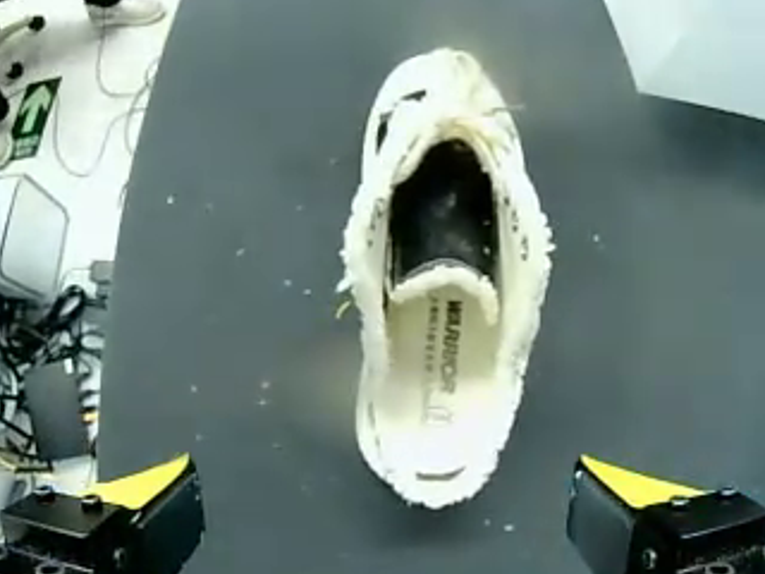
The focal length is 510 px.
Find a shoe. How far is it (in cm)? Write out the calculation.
Position in the image: (448, 233)
Opposite edges: (344, 259), (543, 300)
Apparent size = sqrt((543 - 344)**2 + (300 - 259)**2) = 203 px
Actual size ~ 8.6 cm
Depth = focal length * actual size / apparent size = 510 * 8.6 / 203 = 21.6 cm
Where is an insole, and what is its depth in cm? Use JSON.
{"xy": [431, 407], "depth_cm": 25.5}
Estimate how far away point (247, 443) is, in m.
0.271
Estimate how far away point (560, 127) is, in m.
0.339
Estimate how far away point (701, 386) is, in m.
0.293
